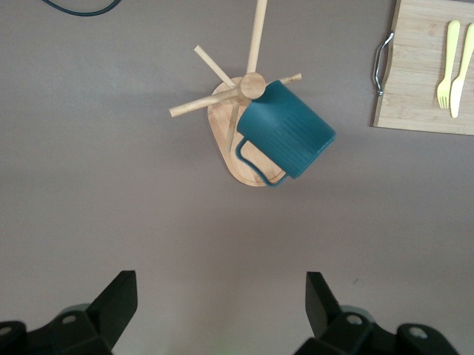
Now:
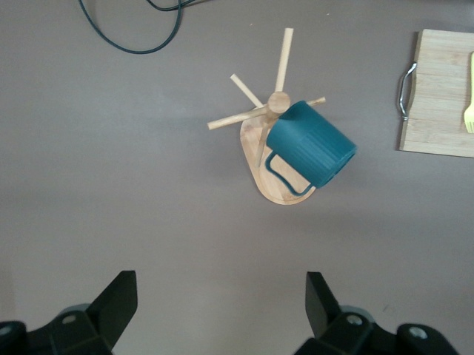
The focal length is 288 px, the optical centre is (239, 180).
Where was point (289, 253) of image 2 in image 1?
[263, 235]
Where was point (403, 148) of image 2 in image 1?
[377, 124]
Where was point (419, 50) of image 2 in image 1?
[397, 18]
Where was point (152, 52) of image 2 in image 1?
[99, 14]
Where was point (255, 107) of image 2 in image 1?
[222, 83]
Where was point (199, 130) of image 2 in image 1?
[161, 108]
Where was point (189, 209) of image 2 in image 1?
[156, 195]
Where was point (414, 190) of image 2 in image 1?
[386, 167]
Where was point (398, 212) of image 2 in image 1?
[370, 189]
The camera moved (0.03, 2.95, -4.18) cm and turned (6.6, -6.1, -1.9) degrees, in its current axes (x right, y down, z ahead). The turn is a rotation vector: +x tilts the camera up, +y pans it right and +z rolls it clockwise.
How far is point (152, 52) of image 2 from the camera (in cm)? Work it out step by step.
In image 1: (99, 14)
Lens distortion: small
Corrected for the turn = (99, 14) rotated by (-6.6, 6.1, 1.9) degrees = (146, 58)
Parallax in x = 146 - 152 = -6 px, too small to triangulate
Estimated depth ≈ 59.4 cm
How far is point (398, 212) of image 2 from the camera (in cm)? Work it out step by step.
In image 1: (370, 189)
Lens distortion: small
Corrected for the turn = (370, 189) rotated by (-6.6, 6.1, 1.9) degrees = (410, 229)
Parallax in y = 229 - 212 = 17 px
Pixels from centre = 229 - 180 = 49 px
Depth = (focal length · move down - pixels from centre · move ahead) / parallax = (288 · 2.95 - 49 · (-4.18)) / 17 = (849.6 - (-204.82)) / 17 = 1054.42 / 17 = 62.0 cm
